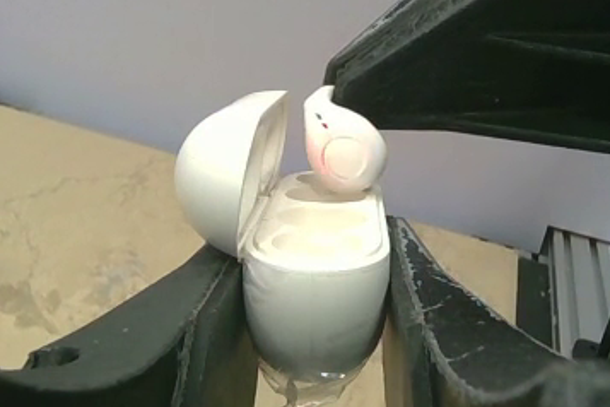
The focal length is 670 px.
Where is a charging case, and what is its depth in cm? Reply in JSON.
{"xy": [311, 247], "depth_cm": 10.7}
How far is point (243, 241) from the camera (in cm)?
10.8
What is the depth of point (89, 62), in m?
0.83
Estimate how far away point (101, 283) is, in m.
0.56
